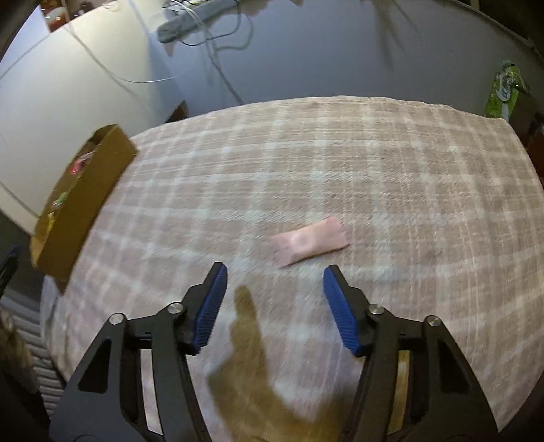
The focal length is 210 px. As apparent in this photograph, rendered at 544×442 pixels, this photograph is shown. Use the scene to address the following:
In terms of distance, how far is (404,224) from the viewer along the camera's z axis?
0.410 feet

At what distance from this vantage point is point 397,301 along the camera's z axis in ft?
0.336

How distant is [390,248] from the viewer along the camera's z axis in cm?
12.0

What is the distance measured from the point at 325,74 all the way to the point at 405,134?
0.483 meters

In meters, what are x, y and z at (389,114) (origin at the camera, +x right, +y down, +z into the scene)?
(0.125, -0.107, 0.182)

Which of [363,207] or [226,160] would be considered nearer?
[363,207]

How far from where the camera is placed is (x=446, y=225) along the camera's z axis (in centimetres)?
11.4

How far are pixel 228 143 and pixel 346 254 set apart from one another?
0.165 meters

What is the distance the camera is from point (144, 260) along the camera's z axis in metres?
0.165

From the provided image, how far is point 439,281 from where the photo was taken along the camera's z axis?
0.098 metres

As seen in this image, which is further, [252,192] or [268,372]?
[252,192]

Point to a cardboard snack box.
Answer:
(85, 197)

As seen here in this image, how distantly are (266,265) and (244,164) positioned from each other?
0.328 ft

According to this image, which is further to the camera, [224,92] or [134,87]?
[224,92]

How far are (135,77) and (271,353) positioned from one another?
727 mm

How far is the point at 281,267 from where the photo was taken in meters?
0.134

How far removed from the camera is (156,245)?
170mm

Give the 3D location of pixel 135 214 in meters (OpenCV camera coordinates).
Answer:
(-0.158, 0.000, 0.201)
